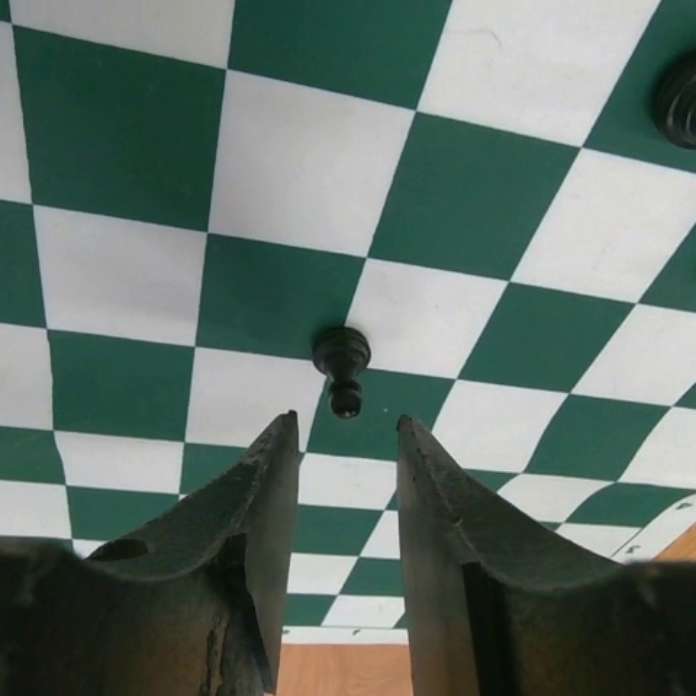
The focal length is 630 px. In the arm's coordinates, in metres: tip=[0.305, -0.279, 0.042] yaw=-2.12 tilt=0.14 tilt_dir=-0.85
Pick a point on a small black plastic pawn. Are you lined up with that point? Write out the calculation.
Small black plastic pawn: pixel (340, 347)
Going straight down, the gripper lands at: (346, 395)
Error right in the image ≈ -0.001 m
Error up in the image ≈ 0.005 m
Image right, in the arm's axes = (cos(yaw), sin(yaw)) = (cos(-2.12), sin(-2.12)) = (-0.522, -0.853)
Image up, in the arm's axes = (-sin(yaw), cos(yaw)) = (0.853, -0.522)
Move = error right × image right + error up × image up = -0.001 × (-0.522, -0.853) + 0.005 × (0.853, -0.522) = (0.005, -0.002) m
Target = tip + move = (0.305, -0.279) + (0.005, -0.002) = (0.310, -0.281) m
Distance to move = √(0.005² + (-0.002)²) = 0.005 m
Lined up (within 0.02 m)? 0.005 < 0.02, so yes
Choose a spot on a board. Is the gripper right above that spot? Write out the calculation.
Board: pixel (45, 268)
Going straight down, the gripper lands at: (346, 395)
Error right in the image ≈ -0.069 m
Error up in the image ≈ 0.029 m
Image right, in the arm's axes = (cos(yaw), sin(yaw)) = (cos(-2.12), sin(-2.12)) = (-0.522, -0.853)
Image up, in the arm's axes = (-sin(yaw), cos(yaw)) = (0.853, -0.522)
Move = error right × image right + error up × image up = -0.069 × (-0.522, -0.853) + 0.029 × (0.853, -0.522) = (0.061, 0.044) m
Target = tip + move = (0.305, -0.279) + (0.061, 0.044) = (0.366, -0.235) m
Distance to move = √(0.061² + 0.044²) = 0.075 m
Lined up (within 0.02 m)? 0.075 ≥ 0.02, so no
